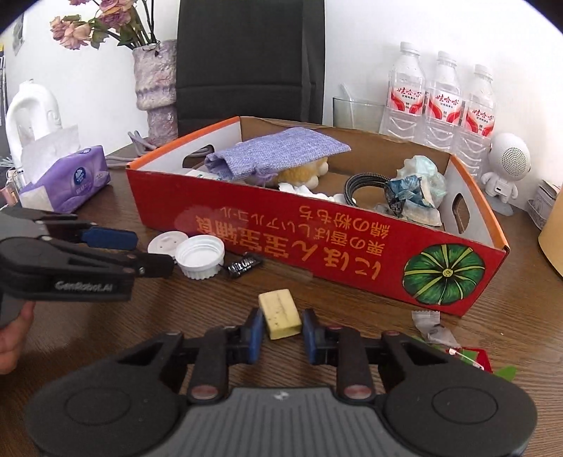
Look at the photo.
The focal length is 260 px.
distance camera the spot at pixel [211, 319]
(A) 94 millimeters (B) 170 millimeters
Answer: (B)
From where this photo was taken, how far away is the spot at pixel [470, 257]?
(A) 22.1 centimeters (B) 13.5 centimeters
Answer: (B)
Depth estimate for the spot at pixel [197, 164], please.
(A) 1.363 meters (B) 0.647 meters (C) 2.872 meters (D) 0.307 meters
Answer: (D)
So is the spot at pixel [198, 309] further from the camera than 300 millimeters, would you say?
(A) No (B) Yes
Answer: (A)
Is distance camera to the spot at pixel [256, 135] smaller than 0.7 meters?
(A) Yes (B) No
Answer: (A)
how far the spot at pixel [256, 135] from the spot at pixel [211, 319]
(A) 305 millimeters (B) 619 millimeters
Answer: (A)
